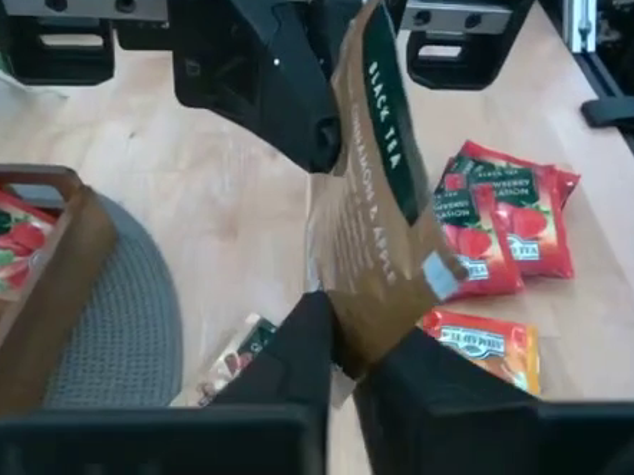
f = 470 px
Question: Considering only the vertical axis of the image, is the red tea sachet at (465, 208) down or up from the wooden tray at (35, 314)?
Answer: up

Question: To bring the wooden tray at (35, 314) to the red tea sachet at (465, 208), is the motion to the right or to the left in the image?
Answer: right

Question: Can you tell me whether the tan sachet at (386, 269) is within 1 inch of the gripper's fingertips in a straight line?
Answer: no

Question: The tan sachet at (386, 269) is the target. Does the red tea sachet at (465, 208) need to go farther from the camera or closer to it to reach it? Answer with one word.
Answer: closer

